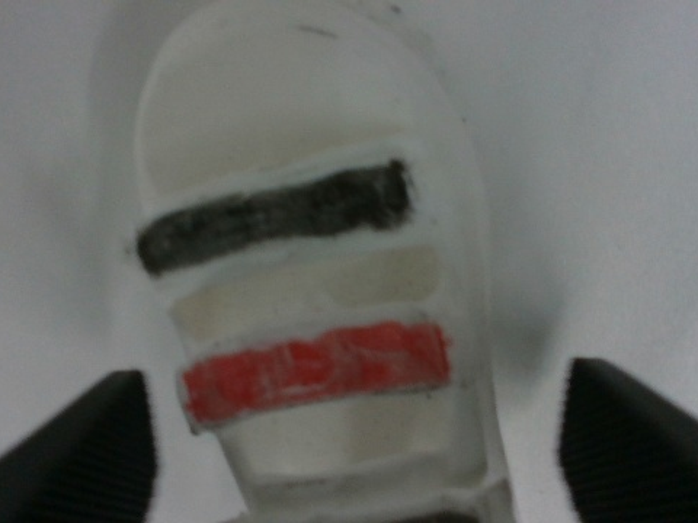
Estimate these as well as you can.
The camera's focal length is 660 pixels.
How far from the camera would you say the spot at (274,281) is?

Around 8.9cm.

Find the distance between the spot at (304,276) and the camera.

Around 8.9cm.

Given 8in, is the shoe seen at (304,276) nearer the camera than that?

Yes.

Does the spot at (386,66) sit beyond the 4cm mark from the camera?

Yes.

